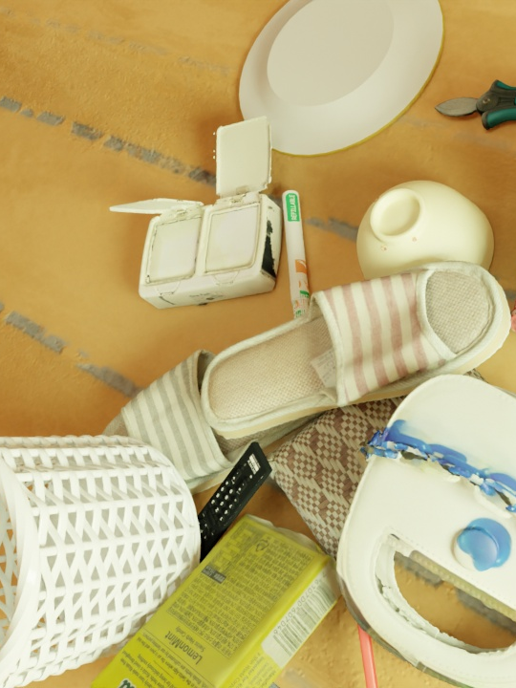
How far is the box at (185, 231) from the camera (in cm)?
83.7
